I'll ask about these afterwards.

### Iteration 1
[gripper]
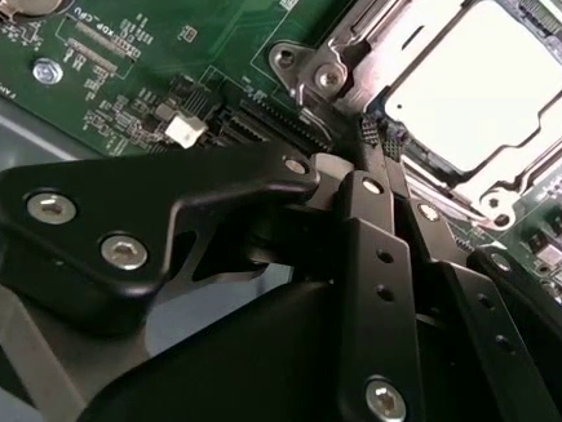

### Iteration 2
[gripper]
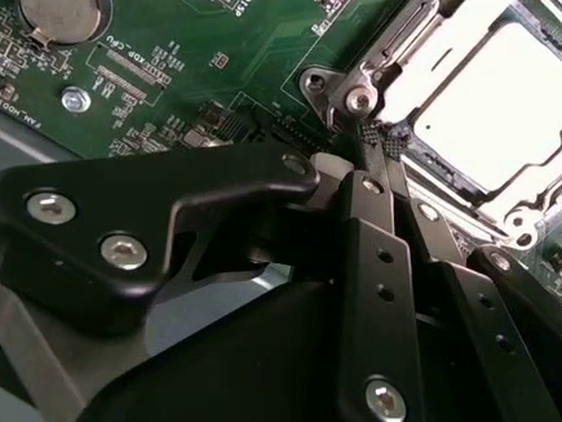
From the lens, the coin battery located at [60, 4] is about 5.2in away.
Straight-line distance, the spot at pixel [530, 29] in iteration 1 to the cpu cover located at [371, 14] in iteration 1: 1.8in.
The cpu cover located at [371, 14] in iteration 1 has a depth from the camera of 5.1in.
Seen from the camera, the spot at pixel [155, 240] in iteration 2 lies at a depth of 3.2in.
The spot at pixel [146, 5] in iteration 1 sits 5.5in from the camera.
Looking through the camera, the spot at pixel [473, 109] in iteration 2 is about 5.6in away.
